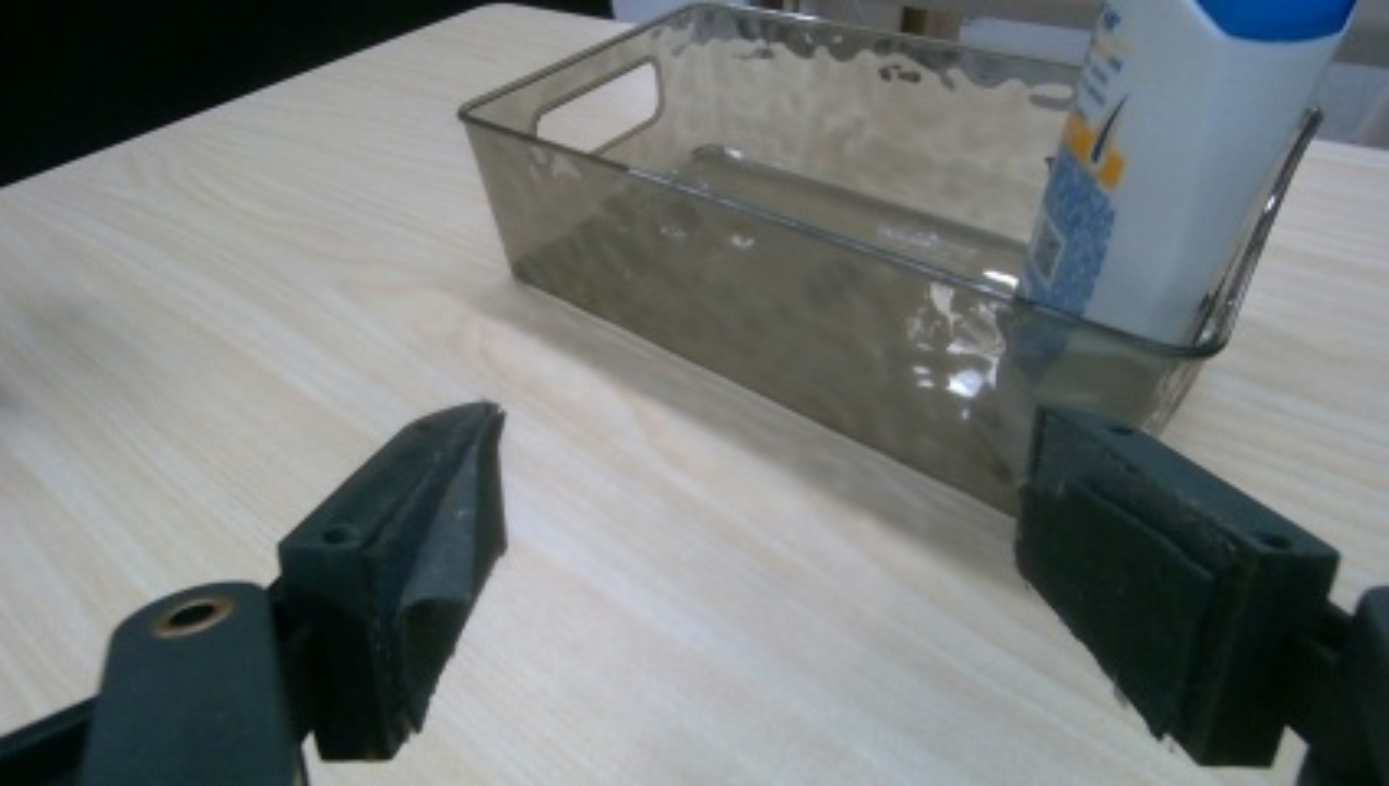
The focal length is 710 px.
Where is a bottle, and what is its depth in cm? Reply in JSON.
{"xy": [1203, 70], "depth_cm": 12.8}
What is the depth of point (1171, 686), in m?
0.072
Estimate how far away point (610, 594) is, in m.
0.206
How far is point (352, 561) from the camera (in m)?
0.063
